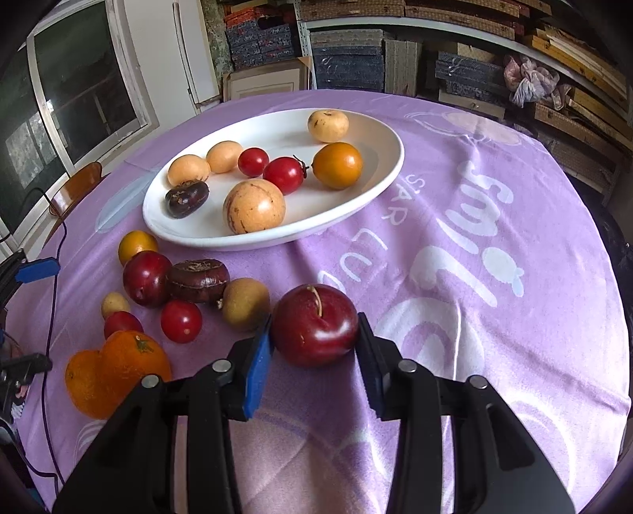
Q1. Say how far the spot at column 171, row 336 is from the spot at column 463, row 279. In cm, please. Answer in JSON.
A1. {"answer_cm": 17.9}

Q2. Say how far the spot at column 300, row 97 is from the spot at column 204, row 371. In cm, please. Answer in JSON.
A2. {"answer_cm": 59.7}

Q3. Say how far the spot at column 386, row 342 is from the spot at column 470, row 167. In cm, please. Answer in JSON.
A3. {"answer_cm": 22.7}

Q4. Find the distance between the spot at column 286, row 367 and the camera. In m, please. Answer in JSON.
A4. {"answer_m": 0.118}

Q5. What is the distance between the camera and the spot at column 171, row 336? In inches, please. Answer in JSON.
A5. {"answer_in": 4.7}

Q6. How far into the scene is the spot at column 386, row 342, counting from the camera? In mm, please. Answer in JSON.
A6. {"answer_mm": 97}

